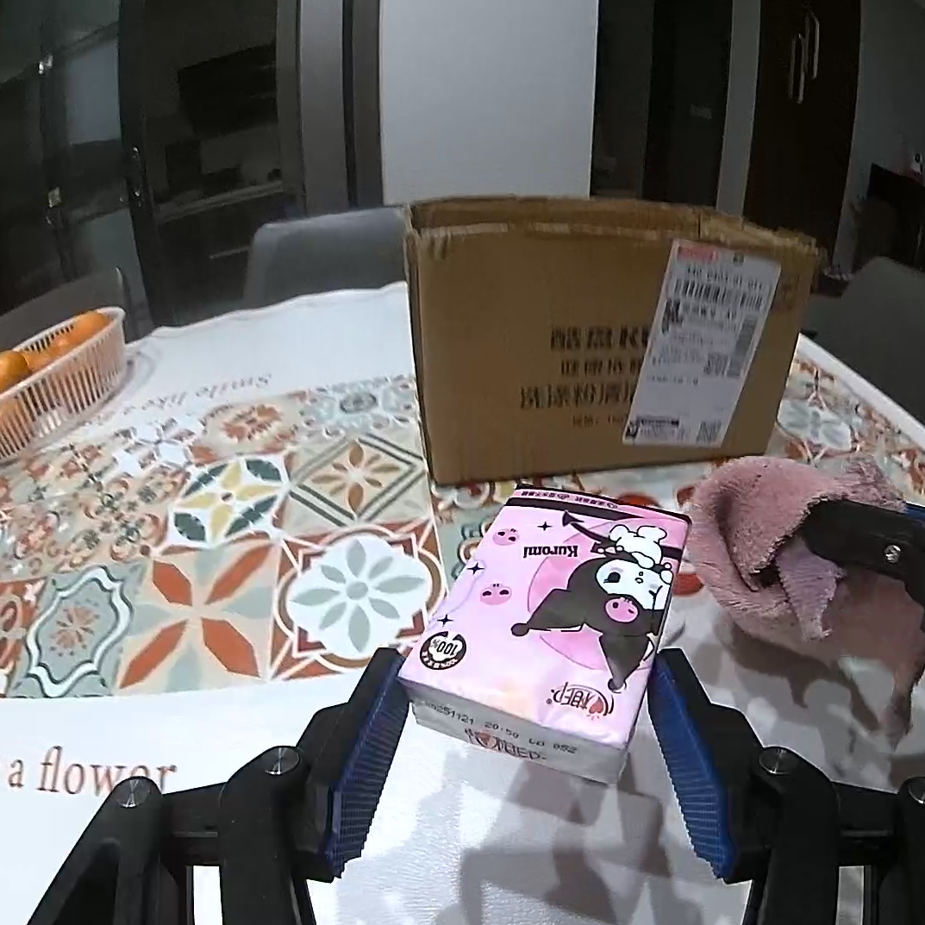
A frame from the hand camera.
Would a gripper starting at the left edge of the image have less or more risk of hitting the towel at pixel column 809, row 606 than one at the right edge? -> Less.
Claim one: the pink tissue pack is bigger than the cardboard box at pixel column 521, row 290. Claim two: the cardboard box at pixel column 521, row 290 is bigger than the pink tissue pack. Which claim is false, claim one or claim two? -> Claim one.
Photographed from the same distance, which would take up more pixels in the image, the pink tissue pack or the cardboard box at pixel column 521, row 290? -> The cardboard box.
